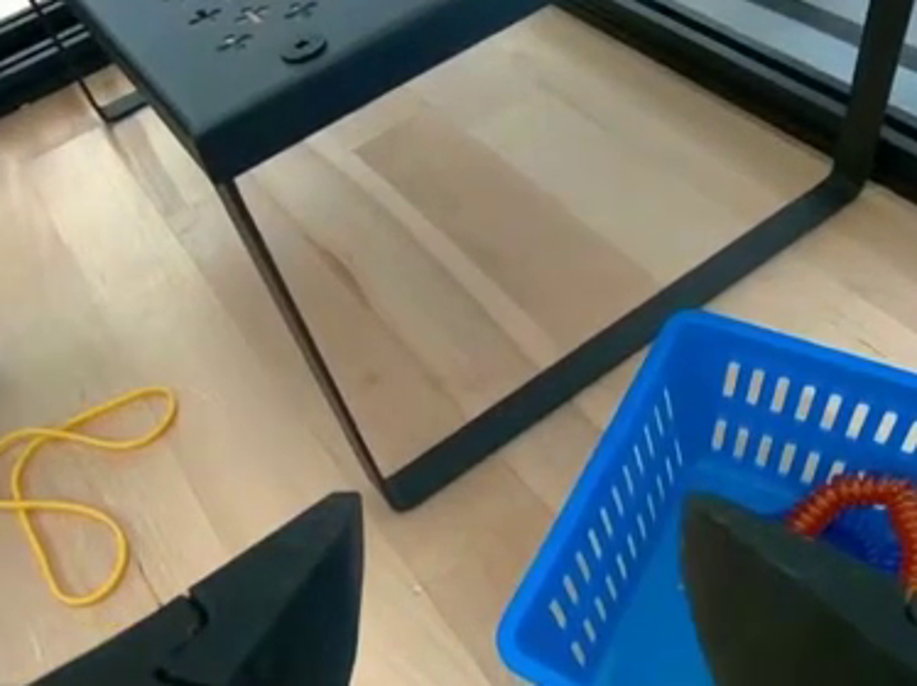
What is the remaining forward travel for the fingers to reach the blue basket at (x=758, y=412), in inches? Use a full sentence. Depth-wise, along the approach, the blue basket at (x=758, y=412) lies in front of the fingers by 4.7 in.
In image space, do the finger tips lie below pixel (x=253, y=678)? No.
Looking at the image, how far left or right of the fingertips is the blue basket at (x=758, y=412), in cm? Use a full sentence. The lateral move that lines the hand up with the blue basket at (x=758, y=412) is 7.7 cm right.
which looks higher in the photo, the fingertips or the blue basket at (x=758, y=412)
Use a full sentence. The blue basket at (x=758, y=412) is higher in the photo.
